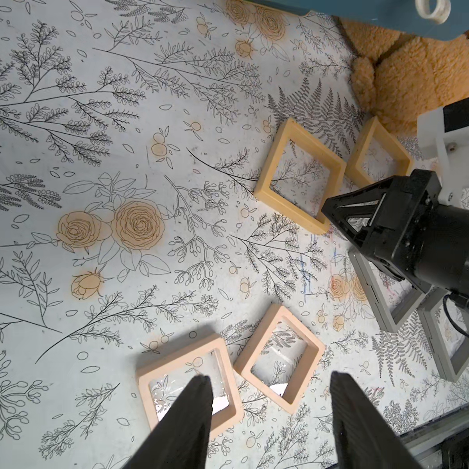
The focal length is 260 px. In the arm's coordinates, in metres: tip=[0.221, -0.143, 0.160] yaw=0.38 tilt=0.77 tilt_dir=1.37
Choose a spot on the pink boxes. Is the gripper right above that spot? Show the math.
Pink boxes: at (179, 357)
Spot straight below the gripper: (183, 323)
Offset right in the picture: about -0.006 m
Offset up in the picture: about -0.022 m
Picture right, in the arm's axes = (cos(yaw), sin(yaw)) = (cos(0.38), sin(0.38)) = (0.929, 0.371)
Picture up, in the arm's axes = (-sin(yaw), cos(yaw)) = (-0.371, 0.929)
Move = offset right * picture right + offset up * picture up = -0.006 * (0.929, 0.371) + (-0.022) * (-0.371, 0.929) = (0.003, -0.023) m
New position = tip + move = (0.221, -0.143) + (0.003, -0.023) = (0.224, -0.166) m
Distance to move = sqrt(0.003^2 + (-0.023)^2) = 0.023 m
Lined up (within 0.02 m)? 0.023 >= 0.02, so no
